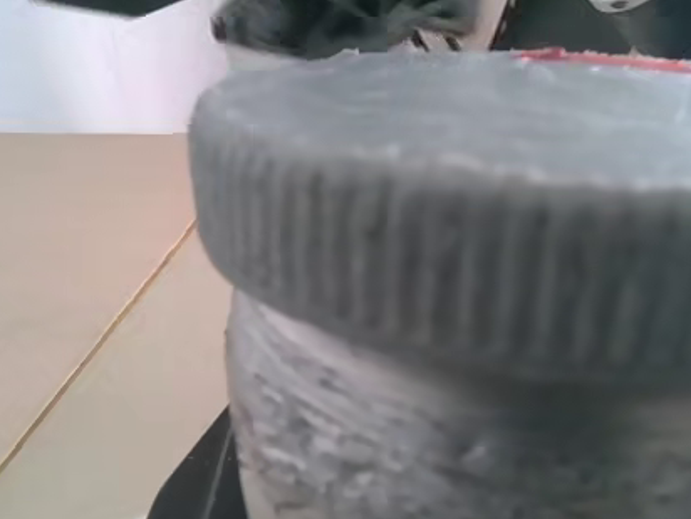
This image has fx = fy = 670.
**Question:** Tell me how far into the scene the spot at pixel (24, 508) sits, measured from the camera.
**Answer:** 30.6 cm.

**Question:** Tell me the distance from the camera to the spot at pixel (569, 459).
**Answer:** 5.4 cm.

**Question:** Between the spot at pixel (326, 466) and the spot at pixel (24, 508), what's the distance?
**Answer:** 30.3 cm.

